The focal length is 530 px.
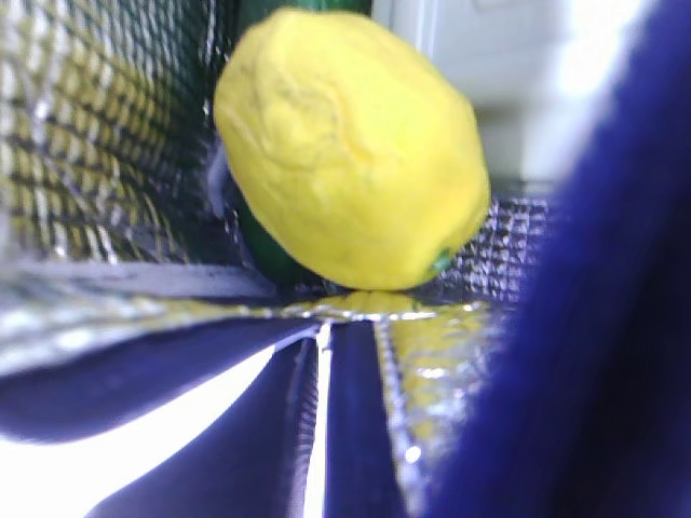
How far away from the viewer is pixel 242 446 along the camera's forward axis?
2.76 inches

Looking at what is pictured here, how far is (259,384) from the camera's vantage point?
0.087m

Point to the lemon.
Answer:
(351,146)

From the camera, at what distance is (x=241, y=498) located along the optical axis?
0.058m

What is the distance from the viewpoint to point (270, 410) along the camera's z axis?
3.11 inches

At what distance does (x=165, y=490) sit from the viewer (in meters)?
0.060

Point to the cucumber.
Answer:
(270, 254)

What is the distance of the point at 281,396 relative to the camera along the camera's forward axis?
83mm
